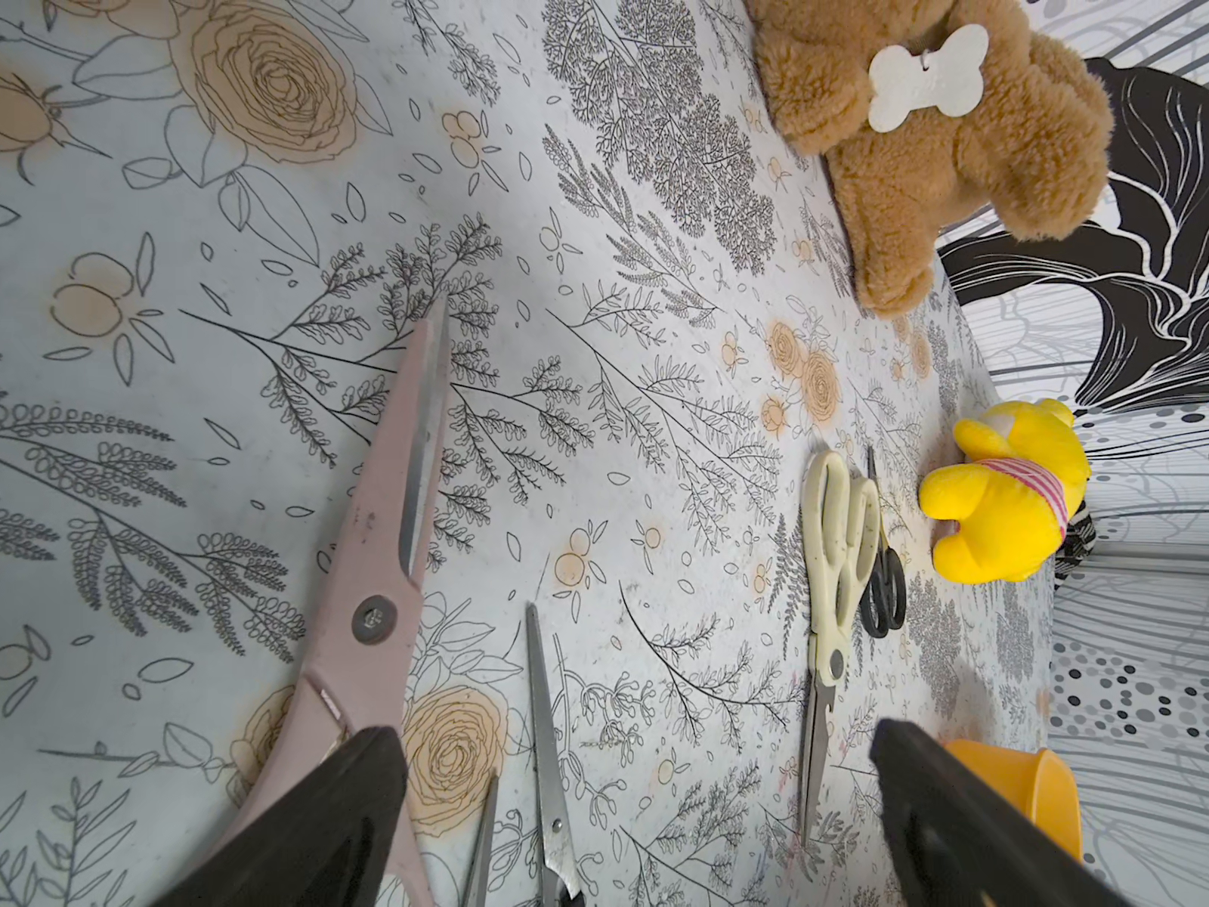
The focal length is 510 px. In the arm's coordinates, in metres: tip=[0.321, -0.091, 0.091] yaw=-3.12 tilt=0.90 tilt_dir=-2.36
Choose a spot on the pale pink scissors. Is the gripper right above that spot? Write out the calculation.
Pale pink scissors: pixel (379, 550)
Where the gripper would land: (445, 656)
Gap right in the picture ~ -0.023 m
Gap up in the picture ~ 0.031 m
Picture right, in the arm's axes = (cos(yaw), sin(yaw)) = (cos(-3.12), sin(-3.12)) = (-1.000, -0.022)
Picture up, in the arm's axes = (-sin(yaw), cos(yaw)) = (0.022, -1.000)
Move = gap right * picture right + gap up * picture up = -0.023 * (-1.000, -0.022) + 0.031 * (0.022, -1.000) = (0.024, -0.030) m
Goal = tip + move = (0.321, -0.091) + (0.024, -0.030) = (0.345, -0.121) m
Length of the move = sqrt(0.024**2 + (-0.030)**2) = 0.038 m
Lined up (within 0.02 m)? 0.038 >= 0.02, so no
